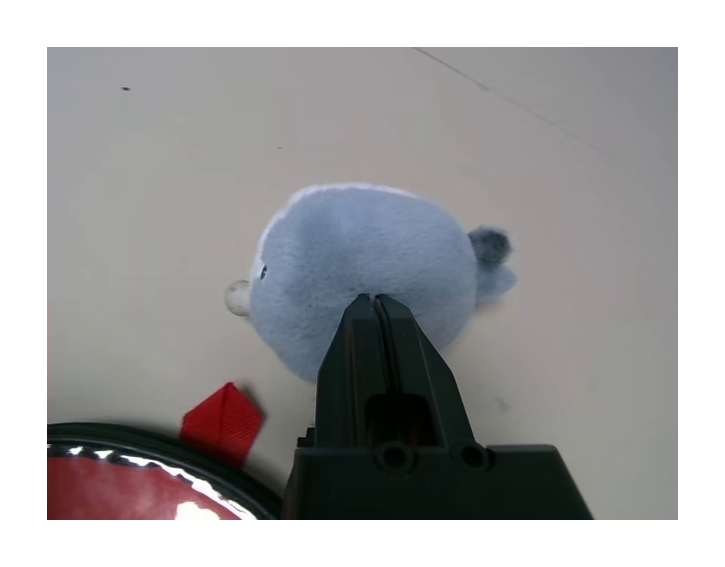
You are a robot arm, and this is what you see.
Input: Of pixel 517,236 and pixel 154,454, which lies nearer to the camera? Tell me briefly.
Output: Should be pixel 154,454.
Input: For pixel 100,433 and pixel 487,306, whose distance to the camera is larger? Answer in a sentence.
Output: It's pixel 487,306.
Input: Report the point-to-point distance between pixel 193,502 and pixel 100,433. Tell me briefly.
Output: Roughly 4.1 cm in a straight line.
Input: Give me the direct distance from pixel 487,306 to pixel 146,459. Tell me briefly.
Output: About 15.6 cm.
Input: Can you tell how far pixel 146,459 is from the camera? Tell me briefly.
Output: About 13.4 cm from the camera.
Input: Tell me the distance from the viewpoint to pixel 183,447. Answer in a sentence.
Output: The depth is 14.1 cm.
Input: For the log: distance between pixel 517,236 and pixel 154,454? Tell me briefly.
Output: About 19.2 cm, straight-line.
